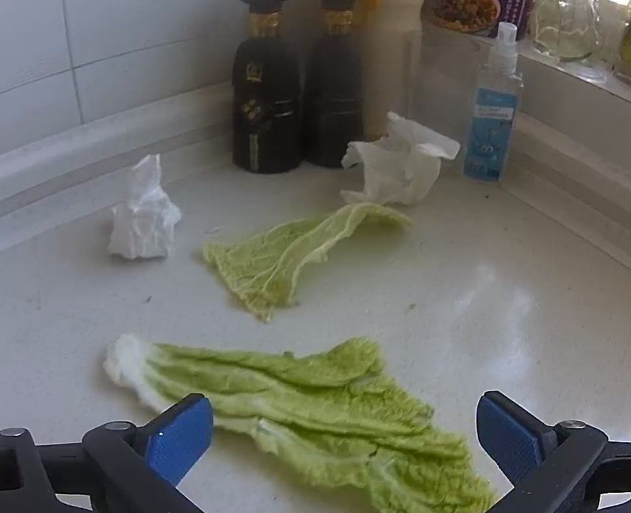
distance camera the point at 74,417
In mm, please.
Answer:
~210 millimeters
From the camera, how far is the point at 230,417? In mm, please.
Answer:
~208 millimeters
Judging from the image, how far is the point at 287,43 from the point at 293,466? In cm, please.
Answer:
~29.6 centimeters
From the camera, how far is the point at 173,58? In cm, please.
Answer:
~35.6 centimeters
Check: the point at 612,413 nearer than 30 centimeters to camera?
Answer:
Yes
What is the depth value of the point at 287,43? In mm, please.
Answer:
~346 millimeters
